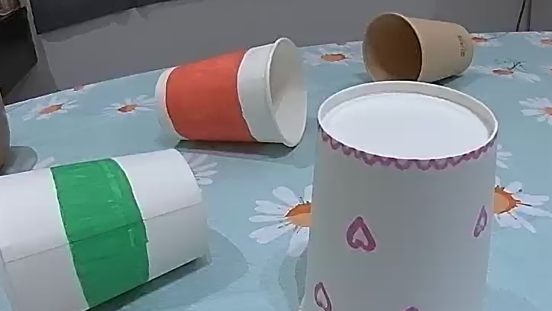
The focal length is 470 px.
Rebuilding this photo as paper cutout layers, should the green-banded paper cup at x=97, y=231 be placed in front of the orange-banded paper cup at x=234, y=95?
yes
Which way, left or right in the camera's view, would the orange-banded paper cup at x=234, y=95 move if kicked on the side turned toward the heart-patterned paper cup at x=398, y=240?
left
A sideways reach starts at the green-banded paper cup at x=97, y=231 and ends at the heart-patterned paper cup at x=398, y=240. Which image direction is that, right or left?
right
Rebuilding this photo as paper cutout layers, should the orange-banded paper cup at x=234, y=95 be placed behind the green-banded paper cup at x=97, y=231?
yes
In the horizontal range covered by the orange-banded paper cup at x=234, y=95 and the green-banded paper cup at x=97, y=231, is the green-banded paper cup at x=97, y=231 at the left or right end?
left
